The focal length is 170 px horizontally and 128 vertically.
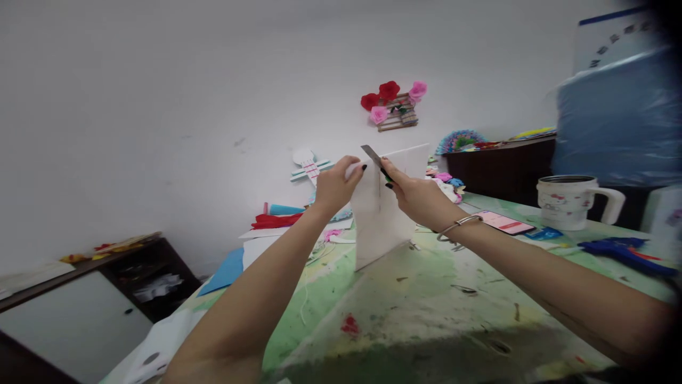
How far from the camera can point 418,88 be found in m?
0.843

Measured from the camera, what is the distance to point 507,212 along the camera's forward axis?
0.592 metres

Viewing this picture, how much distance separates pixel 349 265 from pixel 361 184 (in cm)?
37.0

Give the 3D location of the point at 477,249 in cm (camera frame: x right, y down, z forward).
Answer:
(14.5, 8.1, 18.1)

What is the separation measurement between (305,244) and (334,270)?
354mm

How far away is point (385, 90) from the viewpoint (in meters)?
0.840

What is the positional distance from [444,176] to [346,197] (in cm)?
82.2

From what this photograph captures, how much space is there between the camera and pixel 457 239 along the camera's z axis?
0.188 metres

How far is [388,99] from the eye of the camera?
0.876 m

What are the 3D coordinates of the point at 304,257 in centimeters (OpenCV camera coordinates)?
(-5.2, 11.2, 22.0)

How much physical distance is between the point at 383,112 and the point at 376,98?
10.5cm

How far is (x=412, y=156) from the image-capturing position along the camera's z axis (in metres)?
0.343

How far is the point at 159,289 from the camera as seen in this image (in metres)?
1.166

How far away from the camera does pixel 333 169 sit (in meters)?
0.249

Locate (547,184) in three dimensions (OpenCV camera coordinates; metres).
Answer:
(0.557, -0.030, 0.456)

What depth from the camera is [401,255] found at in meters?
0.496
